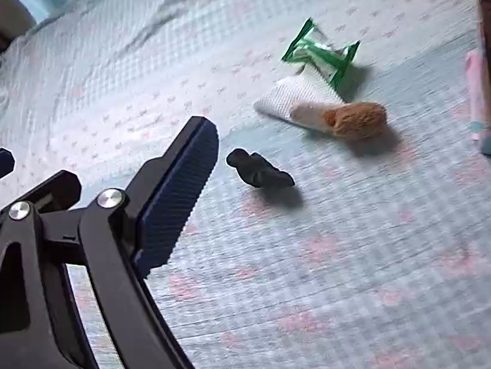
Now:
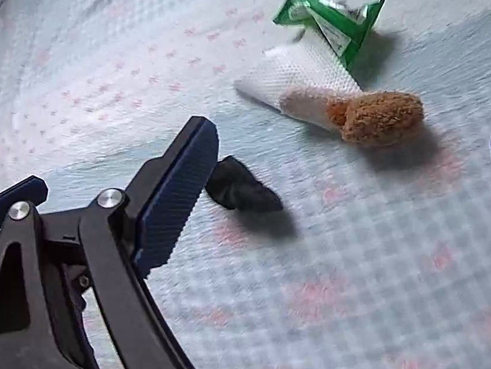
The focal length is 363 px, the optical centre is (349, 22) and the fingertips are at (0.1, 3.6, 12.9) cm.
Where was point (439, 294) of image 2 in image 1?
[405, 240]
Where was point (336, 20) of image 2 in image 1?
[326, 58]
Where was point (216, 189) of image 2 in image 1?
[247, 172]
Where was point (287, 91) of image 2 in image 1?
[294, 106]
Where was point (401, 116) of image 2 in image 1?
[372, 116]
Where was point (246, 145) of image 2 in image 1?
[265, 146]
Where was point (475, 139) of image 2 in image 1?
[424, 134]
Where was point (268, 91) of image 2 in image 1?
[280, 108]
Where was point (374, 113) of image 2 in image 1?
[353, 114]
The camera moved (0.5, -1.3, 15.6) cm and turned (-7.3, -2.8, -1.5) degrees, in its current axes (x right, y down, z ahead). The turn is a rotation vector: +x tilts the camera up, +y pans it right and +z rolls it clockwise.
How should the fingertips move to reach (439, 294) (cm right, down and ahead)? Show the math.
In image 1: (405, 240)
Lens distortion: too large to triangulate
Estimated depth ≈ 21.6 cm
Right of the camera ≈ 6.9 cm
Down from the camera ≈ 21.0 cm
From the fingertips = (right, down, depth) − fingertips = (6.9, 21.0, 21.6) − (0.1, 3.6, 12.9) = (6.8, 17.4, 8.7) cm
Between the fingers? no
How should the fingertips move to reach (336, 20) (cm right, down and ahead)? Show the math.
In image 1: (326, 58)
Lens distortion: too large to triangulate
Estimated depth ≈ 33.0 cm
Right of the camera = (x − centre x) × depth / focal length = (336 − 349) × 33.0 / 363 = -1.2 cm
Down from the camera = (y − centre y) × depth / focal length = (20 − 22) × 33.0 / 363 = -0.2 cm
From the fingertips = (right, down, depth) − fingertips = (-1.2, -0.2, 33.0) − (0.1, 3.6, 12.9) = (-1.3, -3.8, 20.1) cm
Between the fingers? no
